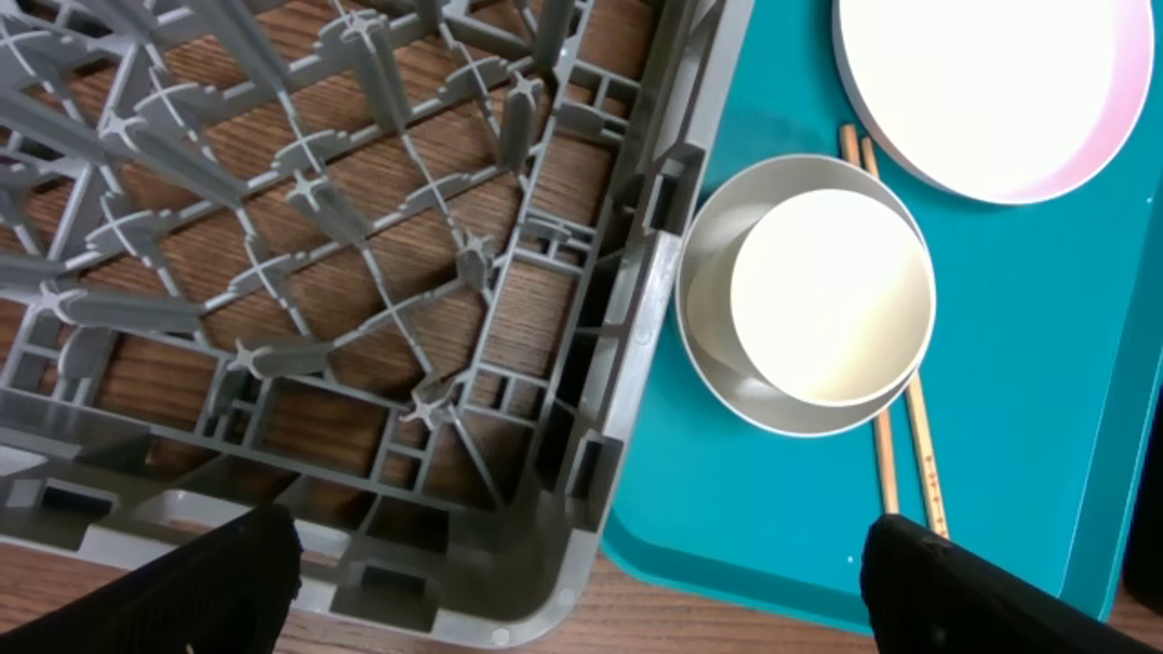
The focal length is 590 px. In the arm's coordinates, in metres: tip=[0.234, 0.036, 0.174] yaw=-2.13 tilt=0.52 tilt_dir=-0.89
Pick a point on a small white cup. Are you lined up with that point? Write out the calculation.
Small white cup: at (813, 293)
Where the gripper would land: (511, 417)
Gap right in the picture ≈ 0.100 m
Gap up in the picture ≈ 0.051 m
Picture right, in the arm's axes = (cos(yaw), sin(yaw)) = (cos(-2.13), sin(-2.13)) = (-0.531, -0.848)
Picture up, in the arm's axes = (-sin(yaw), cos(yaw)) = (0.848, -0.531)
Move = gap right × picture right + gap up × picture up = 0.100 × (-0.531, -0.848) + 0.051 × (0.848, -0.531) = (-0.010, -0.112) m
Target = tip + move = (0.234, 0.036) + (-0.010, -0.112) = (0.224, -0.076) m
Length of the move = √((-0.010)² + (-0.112)²) = 0.112 m
Lined up (within 0.02 m)? 0.112 ≥ 0.02, so no
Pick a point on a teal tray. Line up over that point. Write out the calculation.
Teal tray: at (745, 511)
Where the gripper would land: (511, 417)
Gap right in the picture ≈ 0.117 m
Gap up in the picture ≈ -0.049 m
Picture right, in the arm's axes = (cos(yaw), sin(yaw)) = (cos(-2.13), sin(-2.13)) = (-0.531, -0.848)
Picture up, in the arm's axes = (-sin(yaw), cos(yaw)) = (0.848, -0.531)
Move = gap right × picture right + gap up × picture up = 0.117 × (-0.531, -0.848) + (-0.049) × (0.848, -0.531) = (-0.104, -0.073) m
Target = tip + move = (0.234, 0.036) + (-0.104, -0.073) = (0.130, -0.037) m
Length of the move = √((-0.104)² + (-0.073)²) = 0.127 m
Lined up before the move (within 0.02 m)? 0.127 ≥ 0.02, so no
